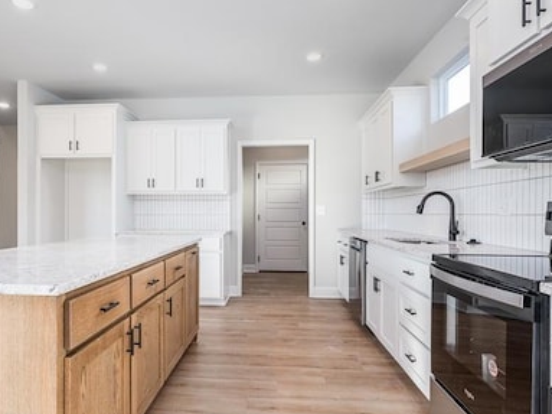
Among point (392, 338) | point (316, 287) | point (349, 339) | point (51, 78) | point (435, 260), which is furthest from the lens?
point (316, 287)

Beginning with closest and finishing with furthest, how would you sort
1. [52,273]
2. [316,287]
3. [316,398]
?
[52,273]
[316,398]
[316,287]

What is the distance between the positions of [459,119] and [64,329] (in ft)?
9.85

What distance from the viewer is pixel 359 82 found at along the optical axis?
4.91 meters

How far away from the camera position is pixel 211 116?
5.31 meters

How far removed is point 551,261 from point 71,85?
4.92 meters

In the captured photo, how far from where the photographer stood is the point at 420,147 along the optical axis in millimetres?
3850

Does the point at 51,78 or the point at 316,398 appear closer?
the point at 316,398

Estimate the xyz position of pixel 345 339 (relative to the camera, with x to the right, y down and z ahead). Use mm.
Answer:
(579, 1149, 3545)

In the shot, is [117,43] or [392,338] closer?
[392,338]

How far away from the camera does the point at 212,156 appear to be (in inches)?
189

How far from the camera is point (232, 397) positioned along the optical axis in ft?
7.81

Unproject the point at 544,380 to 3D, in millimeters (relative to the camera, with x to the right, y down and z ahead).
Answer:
(798, 522, 1292)

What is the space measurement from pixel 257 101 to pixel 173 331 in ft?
11.7

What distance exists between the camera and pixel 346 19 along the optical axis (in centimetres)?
328

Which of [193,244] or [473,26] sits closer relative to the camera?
[473,26]

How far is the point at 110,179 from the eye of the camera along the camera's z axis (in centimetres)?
507

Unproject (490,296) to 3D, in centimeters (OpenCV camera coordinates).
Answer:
(76, 32, 152)

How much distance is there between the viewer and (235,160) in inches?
208

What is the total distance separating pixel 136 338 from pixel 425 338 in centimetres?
156

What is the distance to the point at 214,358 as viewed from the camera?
2994 mm

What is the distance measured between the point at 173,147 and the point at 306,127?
1.73 meters

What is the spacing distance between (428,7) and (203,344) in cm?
315
